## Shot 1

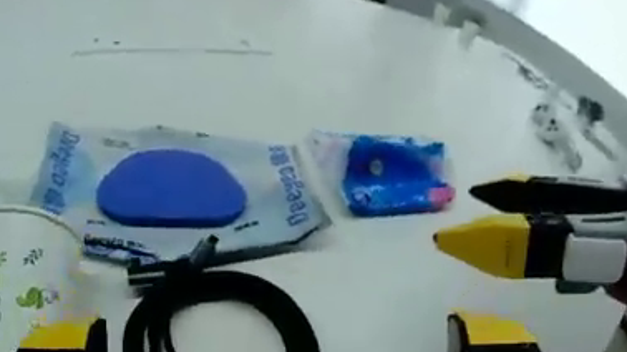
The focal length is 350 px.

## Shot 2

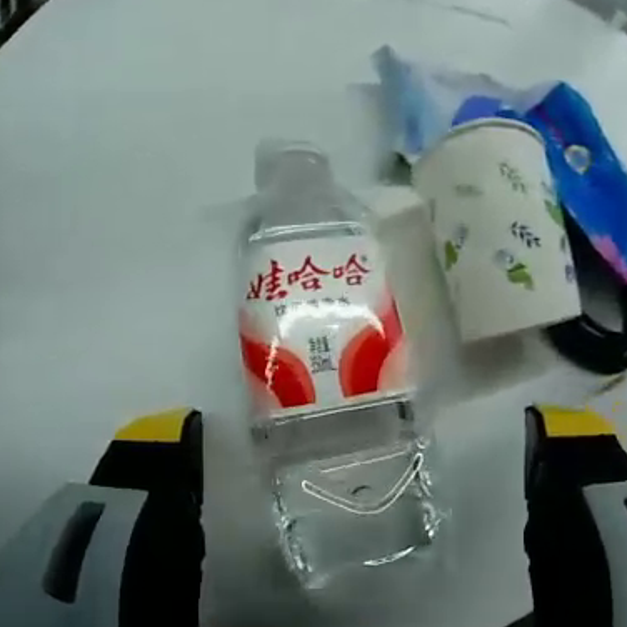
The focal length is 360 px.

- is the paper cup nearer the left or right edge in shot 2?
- Right
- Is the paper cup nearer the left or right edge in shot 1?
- Left
